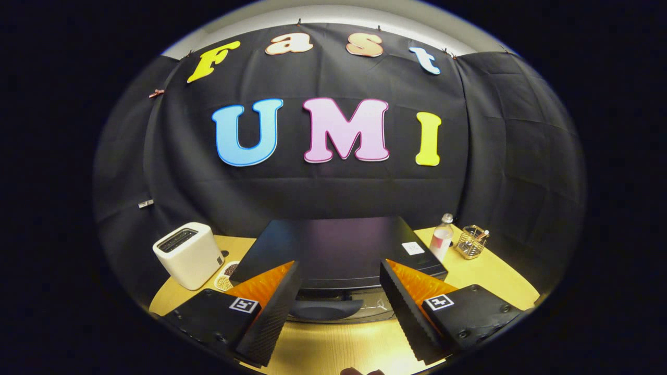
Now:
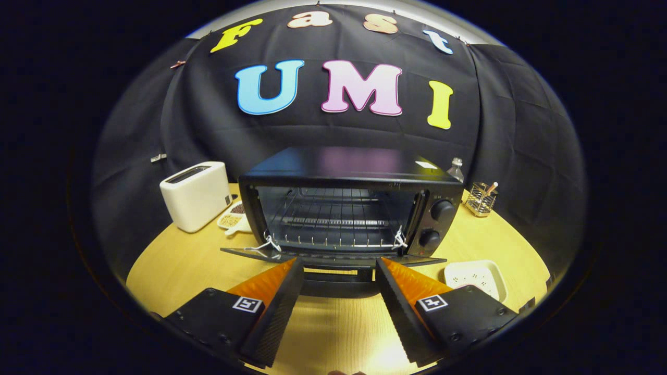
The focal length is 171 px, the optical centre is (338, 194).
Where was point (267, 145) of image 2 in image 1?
[252, 199]
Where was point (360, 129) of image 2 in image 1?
[346, 180]
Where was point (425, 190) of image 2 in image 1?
hidden
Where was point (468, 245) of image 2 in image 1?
hidden
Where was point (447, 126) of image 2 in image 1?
[436, 162]
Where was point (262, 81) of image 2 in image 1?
[240, 126]
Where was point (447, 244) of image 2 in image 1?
hidden
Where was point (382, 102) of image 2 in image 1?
[368, 146]
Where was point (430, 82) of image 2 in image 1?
[418, 114]
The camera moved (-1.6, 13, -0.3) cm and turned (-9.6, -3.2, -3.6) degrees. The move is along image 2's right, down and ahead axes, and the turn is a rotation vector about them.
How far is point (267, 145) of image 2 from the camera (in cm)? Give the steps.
Same point in image 1: (252, 199)
Lens distortion: too large to triangulate
Estimated depth ≈ 66.1 cm
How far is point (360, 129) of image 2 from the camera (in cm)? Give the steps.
Same point in image 1: (346, 180)
Lens distortion: too large to triangulate
Estimated depth ≈ 67.5 cm
